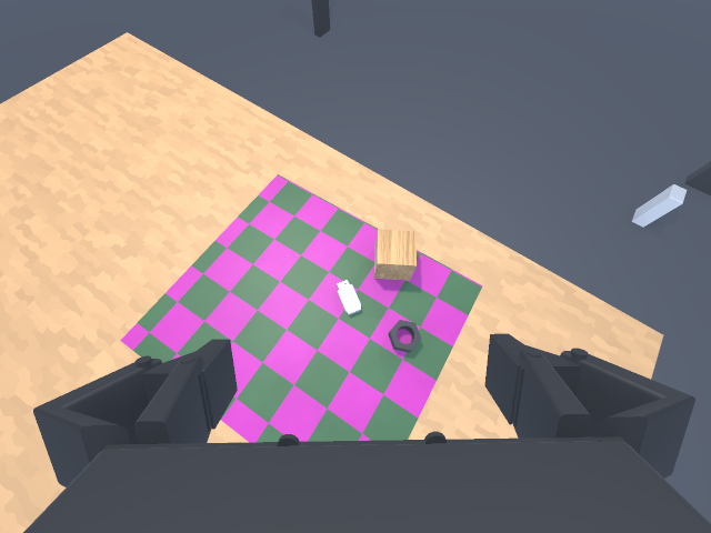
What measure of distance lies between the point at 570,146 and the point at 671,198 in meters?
0.587

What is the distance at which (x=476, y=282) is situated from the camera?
1.293 ft

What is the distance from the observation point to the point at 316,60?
2.045 metres

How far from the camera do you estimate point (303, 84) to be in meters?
1.942

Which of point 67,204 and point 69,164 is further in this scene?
point 69,164

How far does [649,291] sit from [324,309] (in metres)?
1.739

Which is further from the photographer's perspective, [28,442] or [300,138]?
[300,138]

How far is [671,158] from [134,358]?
102.49 inches

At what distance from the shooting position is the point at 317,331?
0.364 m

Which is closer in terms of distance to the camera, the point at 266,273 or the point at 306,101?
the point at 266,273

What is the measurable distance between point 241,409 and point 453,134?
73.54 inches

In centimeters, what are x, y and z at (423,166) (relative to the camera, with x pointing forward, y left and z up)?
(168.8, -37.9, 55.8)

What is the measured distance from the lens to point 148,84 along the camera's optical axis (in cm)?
53.5

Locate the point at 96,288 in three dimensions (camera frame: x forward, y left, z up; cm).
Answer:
(38.1, 32.5, -2.7)

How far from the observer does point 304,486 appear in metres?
0.056

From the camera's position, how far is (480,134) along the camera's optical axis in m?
1.794

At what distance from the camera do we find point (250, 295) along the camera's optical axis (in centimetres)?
38.0
